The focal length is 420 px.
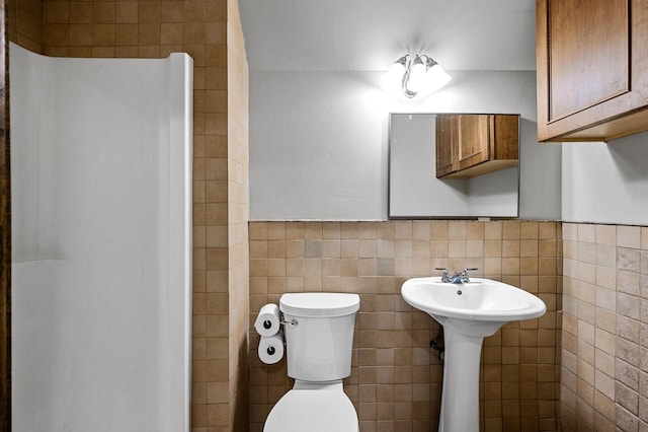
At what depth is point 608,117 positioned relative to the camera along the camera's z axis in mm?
1308

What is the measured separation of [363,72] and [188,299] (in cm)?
135

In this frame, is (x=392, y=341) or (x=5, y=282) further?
(x=392, y=341)

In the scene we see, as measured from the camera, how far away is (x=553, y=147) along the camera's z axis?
2121 mm

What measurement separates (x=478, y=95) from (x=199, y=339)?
1717 mm

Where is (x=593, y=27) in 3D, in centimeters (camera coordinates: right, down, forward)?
(86, -60, 136)

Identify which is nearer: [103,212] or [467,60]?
[103,212]

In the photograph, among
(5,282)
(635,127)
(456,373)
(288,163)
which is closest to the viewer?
(5,282)

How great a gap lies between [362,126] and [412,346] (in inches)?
43.9

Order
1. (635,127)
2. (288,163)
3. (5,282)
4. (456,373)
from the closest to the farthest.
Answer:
1. (5,282)
2. (635,127)
3. (456,373)
4. (288,163)

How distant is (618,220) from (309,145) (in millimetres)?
1370

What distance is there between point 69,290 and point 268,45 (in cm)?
138

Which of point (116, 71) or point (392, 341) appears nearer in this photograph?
point (116, 71)

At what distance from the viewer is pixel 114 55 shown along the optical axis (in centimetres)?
163

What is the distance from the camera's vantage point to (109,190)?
153 centimetres

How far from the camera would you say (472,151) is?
2057 millimetres

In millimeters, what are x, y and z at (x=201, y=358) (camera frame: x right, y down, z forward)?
(-471, 549, 1637)

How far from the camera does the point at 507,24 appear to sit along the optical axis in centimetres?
202

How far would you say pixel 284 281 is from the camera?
2082mm

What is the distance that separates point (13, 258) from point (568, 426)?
2.44 m

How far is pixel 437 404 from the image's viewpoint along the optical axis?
6.90 ft

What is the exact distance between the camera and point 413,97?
2.10 metres

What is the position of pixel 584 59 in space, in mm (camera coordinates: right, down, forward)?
(864, -519, 1405)
